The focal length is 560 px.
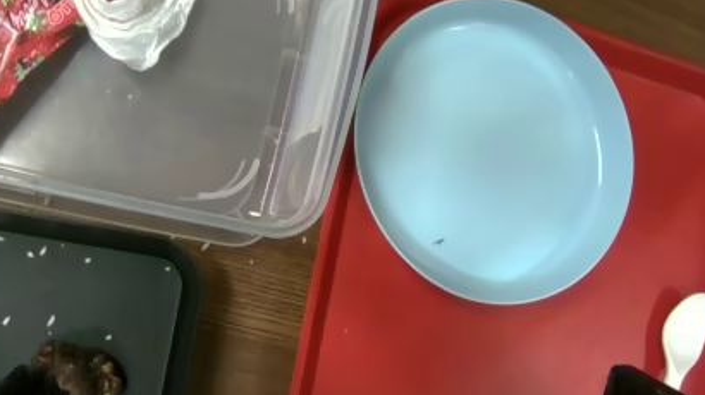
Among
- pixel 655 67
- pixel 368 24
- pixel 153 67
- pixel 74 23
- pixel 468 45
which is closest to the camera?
pixel 368 24

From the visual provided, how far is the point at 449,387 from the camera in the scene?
329 mm

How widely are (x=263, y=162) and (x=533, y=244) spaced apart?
17.5 centimetres

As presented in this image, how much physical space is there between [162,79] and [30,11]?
0.070m

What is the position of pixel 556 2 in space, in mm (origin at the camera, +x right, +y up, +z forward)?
(139, 133, 384)

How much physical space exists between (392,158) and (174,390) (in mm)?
175

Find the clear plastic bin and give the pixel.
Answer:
(331,50)

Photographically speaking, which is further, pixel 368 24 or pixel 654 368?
pixel 654 368

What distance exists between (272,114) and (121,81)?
8.2 cm

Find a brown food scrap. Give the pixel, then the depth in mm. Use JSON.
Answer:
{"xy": [85, 376], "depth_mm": 260}

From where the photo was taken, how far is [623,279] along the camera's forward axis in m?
0.371

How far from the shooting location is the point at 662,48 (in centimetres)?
40.5

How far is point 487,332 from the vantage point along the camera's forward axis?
339 mm

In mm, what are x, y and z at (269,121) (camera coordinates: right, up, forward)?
(-47, 43, 314)

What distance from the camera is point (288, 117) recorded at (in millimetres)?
315

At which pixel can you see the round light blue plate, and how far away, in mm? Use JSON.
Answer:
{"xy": [492, 150], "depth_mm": 351}

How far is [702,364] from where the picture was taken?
38.0 cm

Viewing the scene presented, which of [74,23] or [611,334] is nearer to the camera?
[74,23]

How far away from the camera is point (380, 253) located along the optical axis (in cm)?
32.6

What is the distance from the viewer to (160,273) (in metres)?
0.290
